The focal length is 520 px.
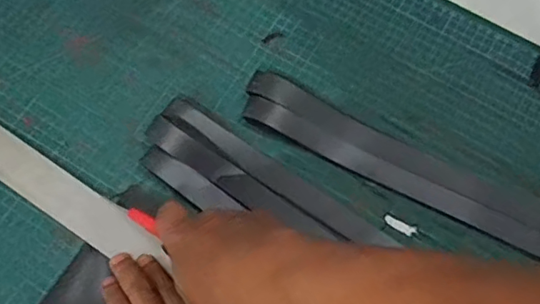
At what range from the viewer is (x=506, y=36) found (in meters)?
0.53

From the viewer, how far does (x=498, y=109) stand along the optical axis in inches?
19.82

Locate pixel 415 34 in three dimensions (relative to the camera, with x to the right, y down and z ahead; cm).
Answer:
(14.7, -11.9, 52.7)

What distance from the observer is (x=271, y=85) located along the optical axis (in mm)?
478

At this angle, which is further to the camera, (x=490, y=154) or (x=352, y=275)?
(x=490, y=154)

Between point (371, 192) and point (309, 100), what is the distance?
101 mm

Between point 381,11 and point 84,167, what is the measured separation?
330 mm

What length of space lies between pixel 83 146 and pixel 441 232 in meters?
0.34

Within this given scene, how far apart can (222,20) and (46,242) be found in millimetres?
268

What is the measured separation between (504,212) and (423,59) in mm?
166

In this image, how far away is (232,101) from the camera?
50.2 centimetres

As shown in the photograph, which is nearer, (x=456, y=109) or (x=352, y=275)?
(x=352, y=275)

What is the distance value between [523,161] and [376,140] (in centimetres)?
13.9

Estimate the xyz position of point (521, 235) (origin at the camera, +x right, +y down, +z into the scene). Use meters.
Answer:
(0.223, 0.074, 0.461)

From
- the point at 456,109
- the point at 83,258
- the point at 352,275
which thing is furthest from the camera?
the point at 456,109

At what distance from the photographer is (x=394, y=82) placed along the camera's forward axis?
51.2 cm

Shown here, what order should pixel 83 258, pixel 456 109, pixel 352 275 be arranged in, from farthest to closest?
pixel 456 109
pixel 83 258
pixel 352 275

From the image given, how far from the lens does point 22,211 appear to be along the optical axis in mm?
465

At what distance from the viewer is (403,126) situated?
495 millimetres

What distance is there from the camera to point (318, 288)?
272mm

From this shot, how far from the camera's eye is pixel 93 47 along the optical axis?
51.9 cm

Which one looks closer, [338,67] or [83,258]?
[83,258]

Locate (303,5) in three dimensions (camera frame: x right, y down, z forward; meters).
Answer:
(0.035, -0.152, 0.540)
